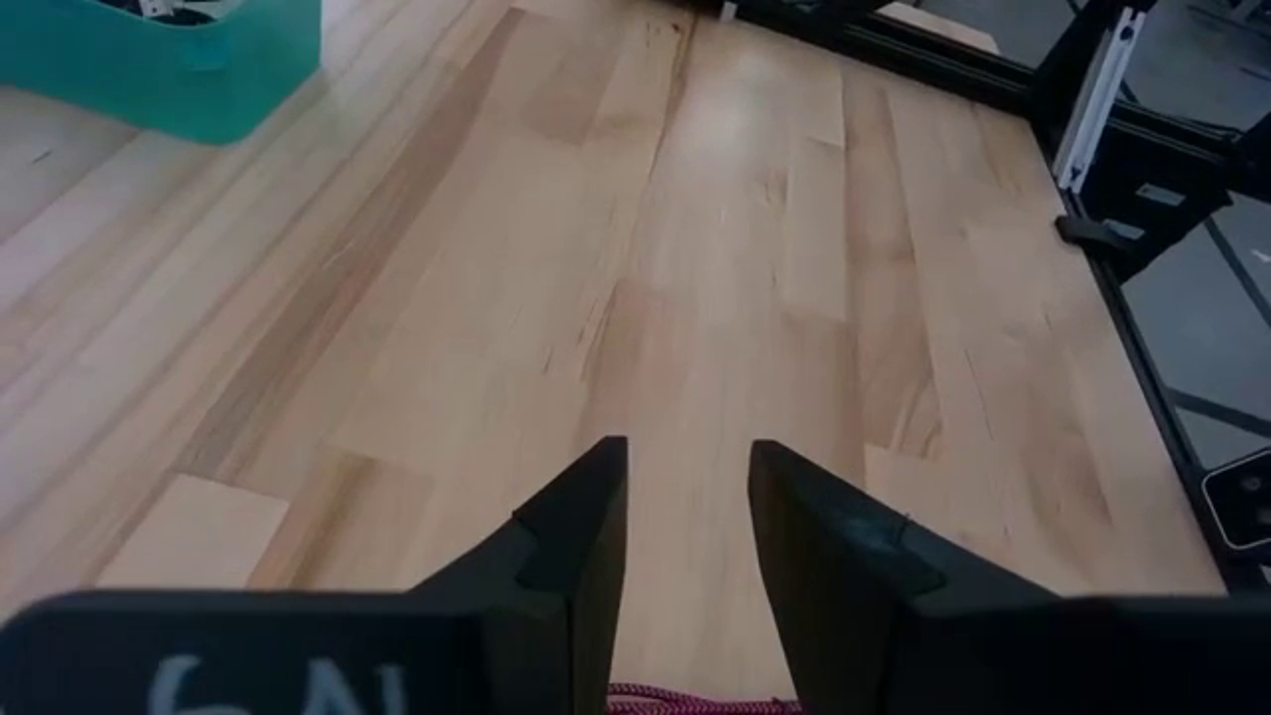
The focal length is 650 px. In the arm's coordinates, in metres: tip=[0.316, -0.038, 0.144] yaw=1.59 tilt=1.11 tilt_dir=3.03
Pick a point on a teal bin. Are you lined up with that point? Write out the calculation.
Teal bin: pixel (195, 80)
Spot straight below the gripper: (557, 711)
Gap right in the image ≈ -0.206 m
Gap up in the image ≈ 0.245 m
Image right, in the arm's axes = (cos(yaw), sin(yaw)) = (cos(1.59), sin(1.59)) = (-0.019, 1.000)
Image up, in the arm's axes = (-sin(yaw), cos(yaw)) = (-1.000, -0.019)
Move = gap right × image right + gap up × image up = -0.206 × (-0.019, 1.000) + 0.245 × (-1.000, -0.019) = (-0.241, -0.211) m
Target = tip + move = (0.316, -0.038) + (-0.241, -0.211) = (0.075, -0.249) m
Distance to move = √((-0.241)² + (-0.211)²) = 0.320 m
Lined up (within 0.02 m)? 0.320 ≥ 0.02, so no
